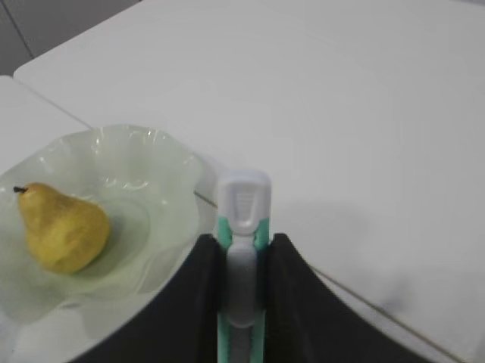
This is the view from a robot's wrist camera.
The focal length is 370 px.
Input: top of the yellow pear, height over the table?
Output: About 8.9 cm.
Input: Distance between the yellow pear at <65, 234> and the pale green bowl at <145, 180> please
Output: About 11.6 cm.
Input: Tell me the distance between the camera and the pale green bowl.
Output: About 42.4 cm.
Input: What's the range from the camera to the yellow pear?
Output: About 32.6 cm.
